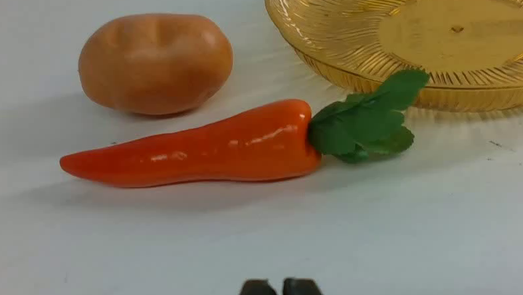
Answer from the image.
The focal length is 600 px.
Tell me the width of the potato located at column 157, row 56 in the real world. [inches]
approximately 2.3 in
